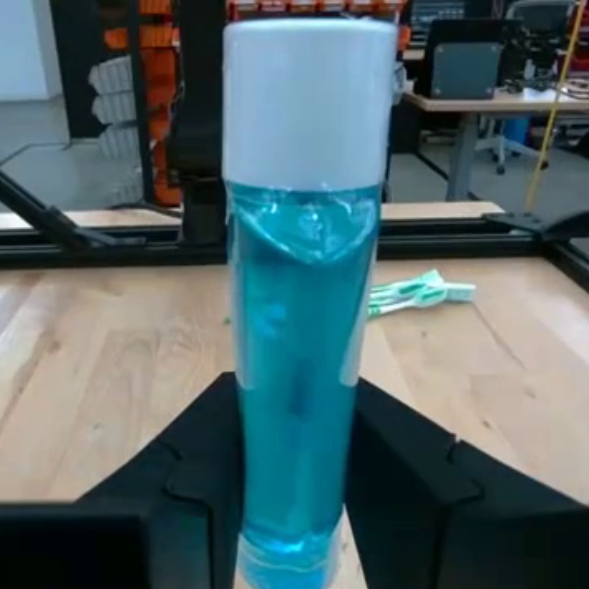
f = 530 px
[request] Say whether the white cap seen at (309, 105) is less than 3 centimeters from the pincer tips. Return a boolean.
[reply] false
